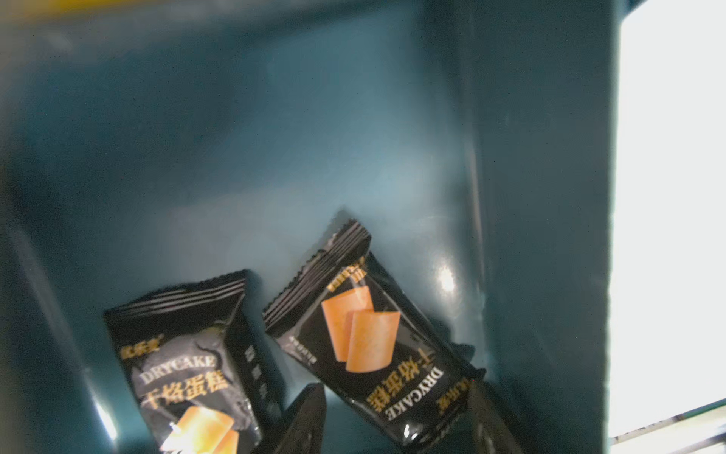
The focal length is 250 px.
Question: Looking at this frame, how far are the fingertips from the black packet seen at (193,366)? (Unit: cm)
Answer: 8.0 centimeters

